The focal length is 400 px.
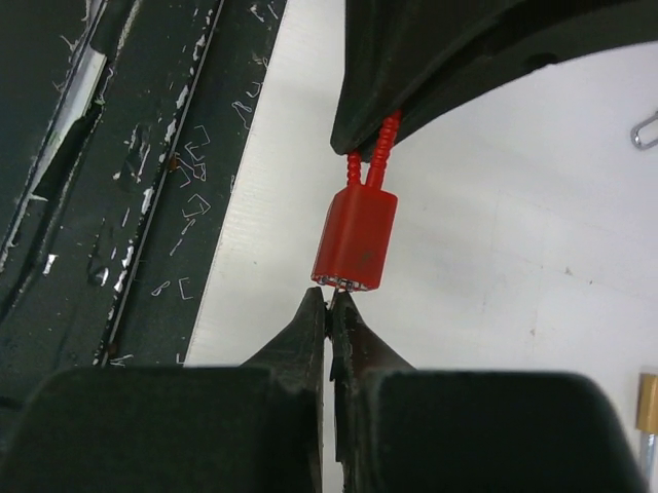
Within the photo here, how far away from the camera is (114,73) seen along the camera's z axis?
0.790ft

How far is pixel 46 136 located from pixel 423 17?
0.223 meters

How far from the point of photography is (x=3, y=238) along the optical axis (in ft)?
0.682

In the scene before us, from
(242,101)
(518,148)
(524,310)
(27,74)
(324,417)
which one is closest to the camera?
(324,417)

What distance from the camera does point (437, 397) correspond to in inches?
1.30

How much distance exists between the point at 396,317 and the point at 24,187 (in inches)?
9.07

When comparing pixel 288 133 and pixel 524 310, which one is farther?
pixel 524 310

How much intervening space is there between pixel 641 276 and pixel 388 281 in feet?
0.779

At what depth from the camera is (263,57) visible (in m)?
0.289

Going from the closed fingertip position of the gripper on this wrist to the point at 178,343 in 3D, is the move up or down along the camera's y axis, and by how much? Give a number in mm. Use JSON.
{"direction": "down", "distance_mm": 38}

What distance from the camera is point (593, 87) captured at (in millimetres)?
361

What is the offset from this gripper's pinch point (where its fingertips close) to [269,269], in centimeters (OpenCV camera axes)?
(-3.8, -0.7, 10.2)

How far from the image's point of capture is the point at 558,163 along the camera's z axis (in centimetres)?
33.4

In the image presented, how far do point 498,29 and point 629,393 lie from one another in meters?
0.343

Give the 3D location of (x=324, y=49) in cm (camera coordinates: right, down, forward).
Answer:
(-0.6, -14.4, 28.7)

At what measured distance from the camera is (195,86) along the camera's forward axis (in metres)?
0.272

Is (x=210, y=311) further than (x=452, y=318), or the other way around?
(x=452, y=318)

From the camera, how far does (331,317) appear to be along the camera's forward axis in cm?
11.7

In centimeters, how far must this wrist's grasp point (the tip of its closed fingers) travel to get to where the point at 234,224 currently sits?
12.2

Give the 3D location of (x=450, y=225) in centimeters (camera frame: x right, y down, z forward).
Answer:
(8.6, -1.9, 29.4)

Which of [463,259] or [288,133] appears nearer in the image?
[288,133]

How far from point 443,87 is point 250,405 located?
109 mm

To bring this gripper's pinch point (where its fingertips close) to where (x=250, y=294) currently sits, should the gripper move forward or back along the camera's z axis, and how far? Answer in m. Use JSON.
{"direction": "forward", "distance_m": 0.096}

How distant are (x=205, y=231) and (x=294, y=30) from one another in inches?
6.12

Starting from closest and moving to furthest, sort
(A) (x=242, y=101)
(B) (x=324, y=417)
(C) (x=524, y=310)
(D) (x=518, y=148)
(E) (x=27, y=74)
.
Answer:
(B) (x=324, y=417) < (E) (x=27, y=74) < (A) (x=242, y=101) < (C) (x=524, y=310) < (D) (x=518, y=148)

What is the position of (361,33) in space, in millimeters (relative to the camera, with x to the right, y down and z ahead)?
(10, -72, 133)

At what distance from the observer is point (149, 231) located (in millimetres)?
250
